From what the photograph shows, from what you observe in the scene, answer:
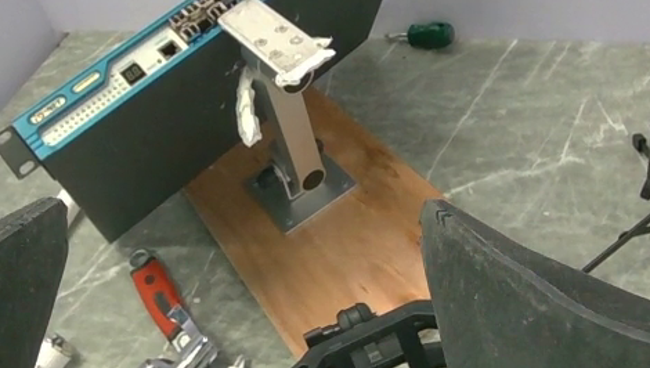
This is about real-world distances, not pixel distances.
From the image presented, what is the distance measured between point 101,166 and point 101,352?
0.736ft

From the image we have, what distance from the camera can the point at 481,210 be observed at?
2.107 feet

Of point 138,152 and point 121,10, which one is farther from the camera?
point 121,10

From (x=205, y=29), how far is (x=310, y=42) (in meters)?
0.097

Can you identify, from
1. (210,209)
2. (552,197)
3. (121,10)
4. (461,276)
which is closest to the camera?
(461,276)

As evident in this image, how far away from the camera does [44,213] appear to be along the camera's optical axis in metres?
0.130

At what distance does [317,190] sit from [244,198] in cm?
8.8

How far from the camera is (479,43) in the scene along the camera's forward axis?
2.643 feet

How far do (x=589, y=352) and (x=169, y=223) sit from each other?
67.9cm

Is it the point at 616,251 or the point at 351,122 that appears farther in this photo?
the point at 351,122

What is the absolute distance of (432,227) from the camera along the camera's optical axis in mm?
142

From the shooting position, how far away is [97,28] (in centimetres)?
105.0

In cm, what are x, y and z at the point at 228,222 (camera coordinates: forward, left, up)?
(68.3, 11.1, -4.3)

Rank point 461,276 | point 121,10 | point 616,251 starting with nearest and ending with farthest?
point 461,276 → point 616,251 → point 121,10

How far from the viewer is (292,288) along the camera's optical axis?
61.4cm

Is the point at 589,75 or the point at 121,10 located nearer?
the point at 589,75

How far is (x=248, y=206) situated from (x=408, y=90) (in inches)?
10.16

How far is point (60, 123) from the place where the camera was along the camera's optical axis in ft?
1.452

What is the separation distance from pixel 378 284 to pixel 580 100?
0.327m

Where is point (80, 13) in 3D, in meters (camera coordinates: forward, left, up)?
(1.033, 0.446, 0.311)

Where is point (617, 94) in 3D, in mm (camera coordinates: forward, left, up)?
(704, -327, 102)

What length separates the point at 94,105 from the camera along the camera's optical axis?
17.74 inches

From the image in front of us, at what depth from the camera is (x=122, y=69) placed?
18.23 inches
